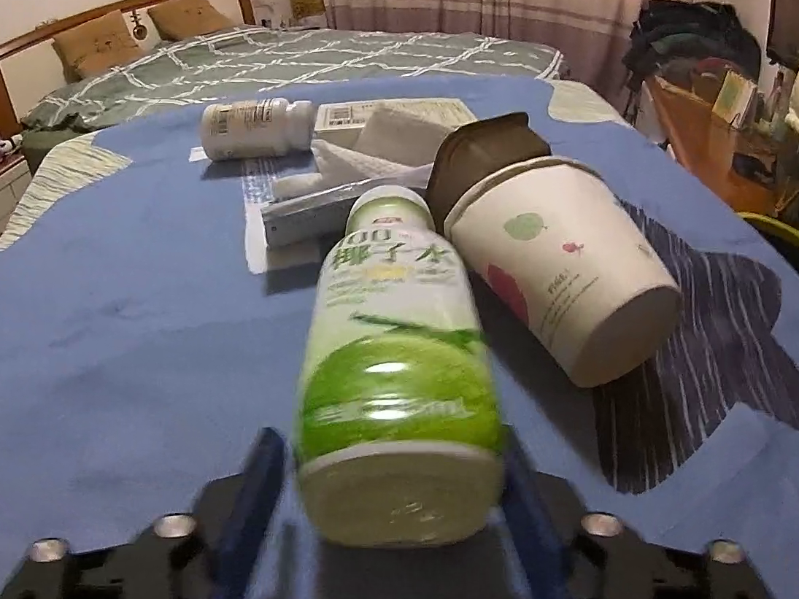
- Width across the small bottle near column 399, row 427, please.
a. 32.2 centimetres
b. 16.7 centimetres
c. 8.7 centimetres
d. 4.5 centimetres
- d.
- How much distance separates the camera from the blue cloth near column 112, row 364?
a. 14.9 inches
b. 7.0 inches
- b.
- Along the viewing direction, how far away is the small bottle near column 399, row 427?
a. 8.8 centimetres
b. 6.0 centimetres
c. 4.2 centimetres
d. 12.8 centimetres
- a.
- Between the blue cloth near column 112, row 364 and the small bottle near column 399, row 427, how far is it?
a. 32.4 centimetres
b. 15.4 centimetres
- b.
